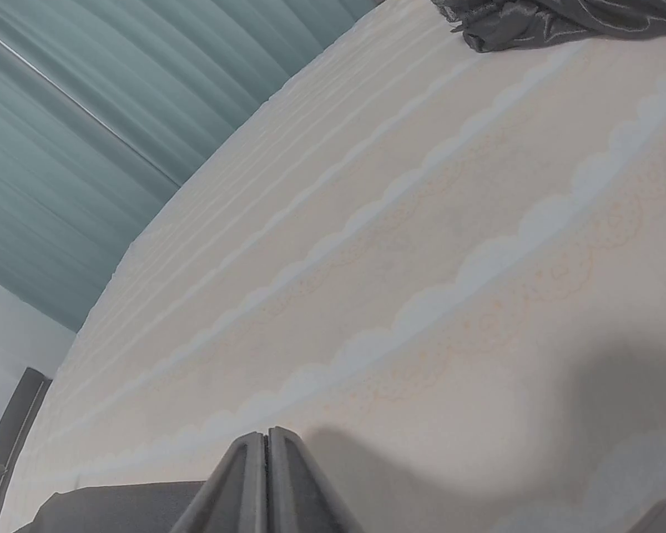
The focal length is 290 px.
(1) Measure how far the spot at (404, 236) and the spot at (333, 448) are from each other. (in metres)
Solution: around 0.095 metres
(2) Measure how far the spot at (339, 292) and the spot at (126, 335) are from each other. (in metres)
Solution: around 0.341 metres
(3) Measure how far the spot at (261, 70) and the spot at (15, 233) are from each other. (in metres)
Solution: around 1.819 metres
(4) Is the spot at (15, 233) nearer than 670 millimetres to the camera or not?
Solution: no
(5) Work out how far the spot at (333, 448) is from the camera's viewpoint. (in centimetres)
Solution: around 9.0 centimetres
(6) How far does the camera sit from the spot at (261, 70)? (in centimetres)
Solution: around 115.9 centimetres
